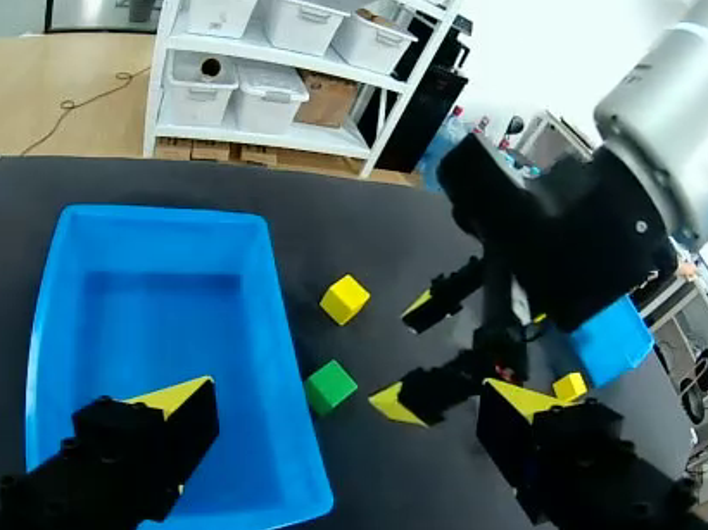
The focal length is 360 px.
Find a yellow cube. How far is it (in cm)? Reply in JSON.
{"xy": [347, 296], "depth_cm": 33.0}
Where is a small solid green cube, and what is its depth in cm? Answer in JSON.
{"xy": [327, 385], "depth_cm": 26.8}
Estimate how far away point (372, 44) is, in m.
1.361
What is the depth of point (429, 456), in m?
0.280
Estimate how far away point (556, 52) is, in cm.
209.2
